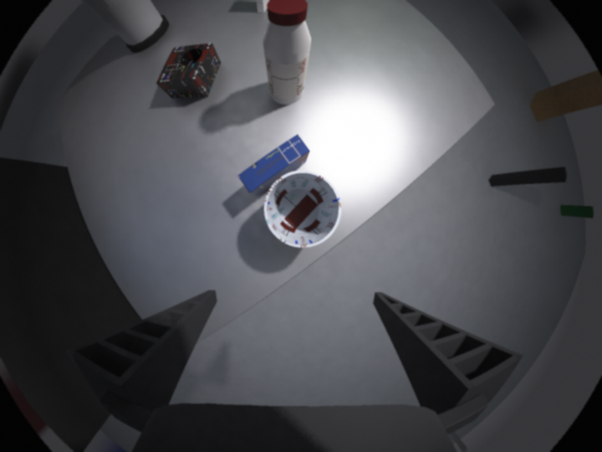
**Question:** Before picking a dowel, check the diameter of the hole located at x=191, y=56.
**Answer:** About 3.0 cm

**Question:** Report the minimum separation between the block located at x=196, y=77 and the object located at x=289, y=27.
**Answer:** About 8.2 cm

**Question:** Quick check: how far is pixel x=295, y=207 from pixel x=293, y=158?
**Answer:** About 6.7 cm

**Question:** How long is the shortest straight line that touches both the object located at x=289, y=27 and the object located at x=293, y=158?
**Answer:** About 6.1 cm

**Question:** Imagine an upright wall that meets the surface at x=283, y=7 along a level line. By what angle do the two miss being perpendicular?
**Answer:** About 0 degrees

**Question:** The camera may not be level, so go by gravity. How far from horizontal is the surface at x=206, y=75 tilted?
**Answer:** About 90 degrees

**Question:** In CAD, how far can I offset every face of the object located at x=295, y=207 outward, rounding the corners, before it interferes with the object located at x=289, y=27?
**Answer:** About 10.0 cm

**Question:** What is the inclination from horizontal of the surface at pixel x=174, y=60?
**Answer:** About 0 degrees

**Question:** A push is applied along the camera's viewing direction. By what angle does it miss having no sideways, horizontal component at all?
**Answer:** About 6 degrees

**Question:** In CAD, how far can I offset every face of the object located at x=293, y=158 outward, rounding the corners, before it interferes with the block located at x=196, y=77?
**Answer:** About 13.4 cm

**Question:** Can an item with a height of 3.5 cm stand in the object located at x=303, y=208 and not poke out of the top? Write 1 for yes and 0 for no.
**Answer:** 1

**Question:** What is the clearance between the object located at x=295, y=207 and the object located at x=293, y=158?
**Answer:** About 0.8 cm

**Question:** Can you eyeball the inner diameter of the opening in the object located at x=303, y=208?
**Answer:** About 6.0 cm

